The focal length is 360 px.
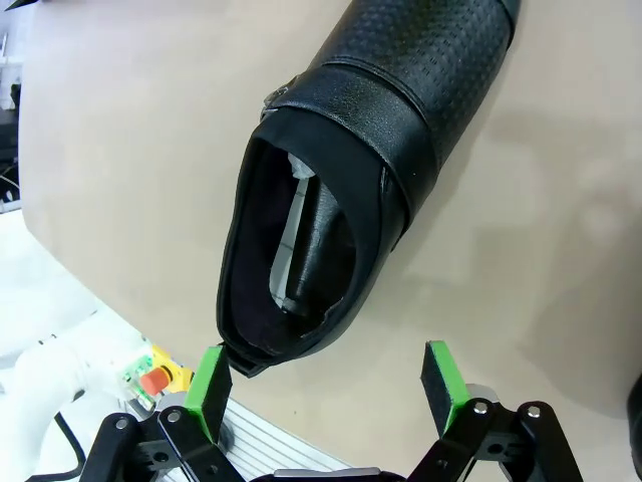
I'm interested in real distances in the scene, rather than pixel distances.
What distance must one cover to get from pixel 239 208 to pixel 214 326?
185mm

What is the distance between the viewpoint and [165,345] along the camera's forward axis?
1.170ft

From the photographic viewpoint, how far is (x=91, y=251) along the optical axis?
384 mm

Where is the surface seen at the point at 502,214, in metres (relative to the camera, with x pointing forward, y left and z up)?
(0.181, -0.098, 0.018)

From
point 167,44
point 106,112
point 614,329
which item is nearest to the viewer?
point 614,329

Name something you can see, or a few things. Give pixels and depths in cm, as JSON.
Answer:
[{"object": "shoe", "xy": [386, 152], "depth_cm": 11.6}]

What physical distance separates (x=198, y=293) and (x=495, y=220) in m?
0.243

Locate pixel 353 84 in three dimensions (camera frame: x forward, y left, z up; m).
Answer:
(0.116, -0.011, 0.056)

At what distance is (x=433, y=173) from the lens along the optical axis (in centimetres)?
13.8

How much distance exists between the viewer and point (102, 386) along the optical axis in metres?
0.509

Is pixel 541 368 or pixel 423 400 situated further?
pixel 423 400

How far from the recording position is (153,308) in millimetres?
347

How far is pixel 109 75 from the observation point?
29.4 centimetres

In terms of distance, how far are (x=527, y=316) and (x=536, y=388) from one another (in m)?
0.053

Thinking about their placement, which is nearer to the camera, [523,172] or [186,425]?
[186,425]

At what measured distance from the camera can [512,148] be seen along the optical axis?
16.9 cm

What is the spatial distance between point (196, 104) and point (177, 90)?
2.7 cm

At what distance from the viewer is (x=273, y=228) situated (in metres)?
0.178
